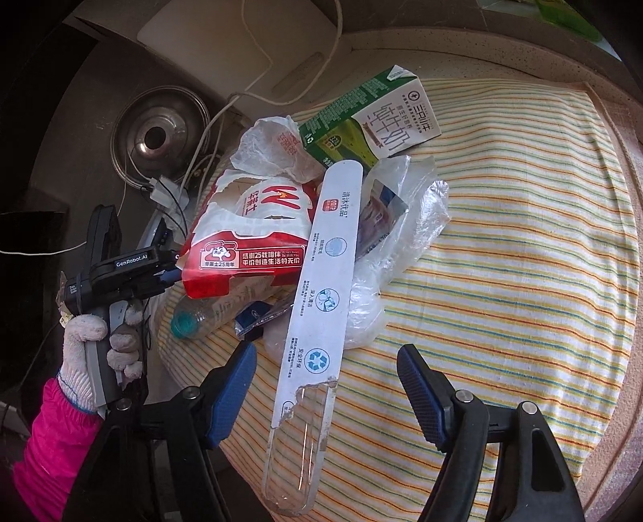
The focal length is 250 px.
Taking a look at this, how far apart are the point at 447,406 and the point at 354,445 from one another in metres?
0.098

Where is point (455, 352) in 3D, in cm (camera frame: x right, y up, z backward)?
(7.2, -4.1, -11.9)

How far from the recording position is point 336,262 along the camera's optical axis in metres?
0.133

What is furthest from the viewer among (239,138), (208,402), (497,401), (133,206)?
(133,206)

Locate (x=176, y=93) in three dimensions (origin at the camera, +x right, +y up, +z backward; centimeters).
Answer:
(-38.2, 48.1, -42.1)

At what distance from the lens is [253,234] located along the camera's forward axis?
0.144 m

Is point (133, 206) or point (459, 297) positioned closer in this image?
point (459, 297)

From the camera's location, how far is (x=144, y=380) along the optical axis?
0.429 m

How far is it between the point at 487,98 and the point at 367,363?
25.4cm

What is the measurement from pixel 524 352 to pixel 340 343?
0.326 feet

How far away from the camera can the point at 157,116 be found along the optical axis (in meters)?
0.422

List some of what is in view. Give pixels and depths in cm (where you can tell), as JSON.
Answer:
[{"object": "green milk carton", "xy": [374, 117], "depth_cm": 15.4}, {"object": "clear plastic bag", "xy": [402, 241]}, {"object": "long white toothbrush package", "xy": [322, 297], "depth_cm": 12.7}, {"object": "red box", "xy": [249, 241], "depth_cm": 14.3}, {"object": "metal pot lid", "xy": [161, 133], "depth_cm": 45.0}]

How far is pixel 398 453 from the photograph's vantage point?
0.116m

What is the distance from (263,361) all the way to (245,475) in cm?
12.3

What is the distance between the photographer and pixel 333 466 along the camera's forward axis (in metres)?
0.134

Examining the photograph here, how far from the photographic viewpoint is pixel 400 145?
17.9 centimetres

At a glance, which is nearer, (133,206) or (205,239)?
(205,239)

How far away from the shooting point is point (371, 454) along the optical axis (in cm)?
12.5
